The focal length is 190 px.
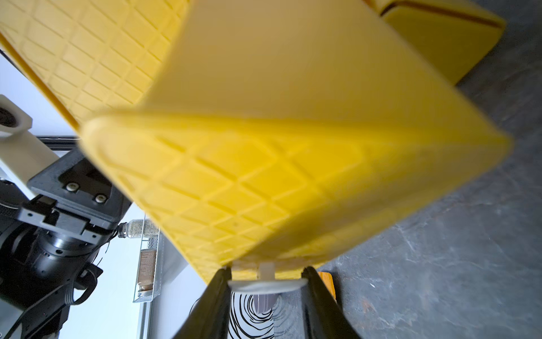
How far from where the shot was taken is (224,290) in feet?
0.256

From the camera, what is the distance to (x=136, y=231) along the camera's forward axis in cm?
57.0

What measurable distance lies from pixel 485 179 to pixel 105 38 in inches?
8.85

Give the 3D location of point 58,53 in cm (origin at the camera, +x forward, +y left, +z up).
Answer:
(10.9, 12.0, 6.2)

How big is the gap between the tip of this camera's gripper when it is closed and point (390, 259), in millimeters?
132

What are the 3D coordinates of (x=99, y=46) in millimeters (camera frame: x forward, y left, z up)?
(108, 96, 65)

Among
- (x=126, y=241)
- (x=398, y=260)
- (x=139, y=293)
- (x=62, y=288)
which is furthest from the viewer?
(x=126, y=241)

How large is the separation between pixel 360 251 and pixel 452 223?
0.097m

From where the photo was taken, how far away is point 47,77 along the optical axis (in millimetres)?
118

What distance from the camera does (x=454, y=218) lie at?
0.119 meters

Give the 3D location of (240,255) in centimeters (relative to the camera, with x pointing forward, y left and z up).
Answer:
(7.5, 1.0, -3.2)

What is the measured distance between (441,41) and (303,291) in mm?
128

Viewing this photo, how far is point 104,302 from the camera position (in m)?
0.579

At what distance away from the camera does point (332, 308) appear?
0.066m

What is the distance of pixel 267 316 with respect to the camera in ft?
2.120

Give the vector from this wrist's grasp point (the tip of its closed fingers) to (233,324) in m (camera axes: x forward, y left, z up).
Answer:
(0.526, 0.108, -0.427)

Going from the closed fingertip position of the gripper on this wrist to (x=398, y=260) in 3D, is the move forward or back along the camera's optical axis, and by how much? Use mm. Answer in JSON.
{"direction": "forward", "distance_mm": 64}

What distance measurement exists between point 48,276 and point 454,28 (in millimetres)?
381

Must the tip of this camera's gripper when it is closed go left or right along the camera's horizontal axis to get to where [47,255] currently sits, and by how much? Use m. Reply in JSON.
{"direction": "left", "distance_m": 0.224}

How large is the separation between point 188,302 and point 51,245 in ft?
1.806

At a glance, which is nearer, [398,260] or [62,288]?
[398,260]

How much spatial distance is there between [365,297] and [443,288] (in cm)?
8.7

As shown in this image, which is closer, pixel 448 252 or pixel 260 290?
pixel 260 290

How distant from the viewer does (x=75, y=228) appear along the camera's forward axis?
0.163 meters

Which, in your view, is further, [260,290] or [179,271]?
[179,271]

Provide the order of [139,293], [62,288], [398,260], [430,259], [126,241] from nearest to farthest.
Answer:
[430,259]
[398,260]
[62,288]
[139,293]
[126,241]

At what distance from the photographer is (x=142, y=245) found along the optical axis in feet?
1.823
